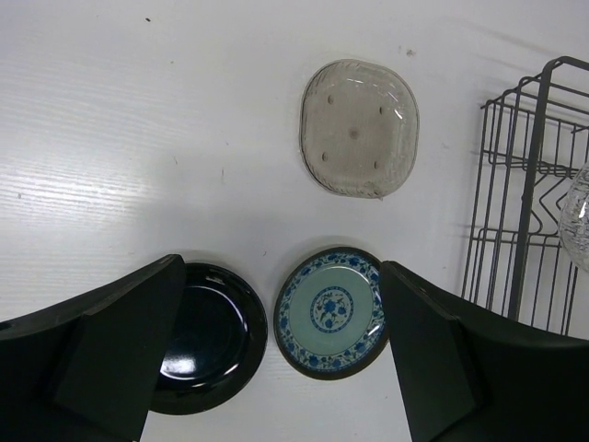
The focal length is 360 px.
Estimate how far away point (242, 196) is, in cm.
36.9
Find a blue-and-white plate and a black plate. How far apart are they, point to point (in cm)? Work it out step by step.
Blue-and-white plate: at (329, 331), depth ≈ 41.2 cm
Black plate: at (219, 335), depth ≈ 36.5 cm
Gap across the image ≈ 11.7 cm
Depth gap = 41.2 − 36.5 = 4.7 cm
Distance = √(gap across the image² + depth gap²) = √(11.7² + 4.7²) = 12.6 cm
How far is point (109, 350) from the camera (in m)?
0.092
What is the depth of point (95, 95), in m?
0.318
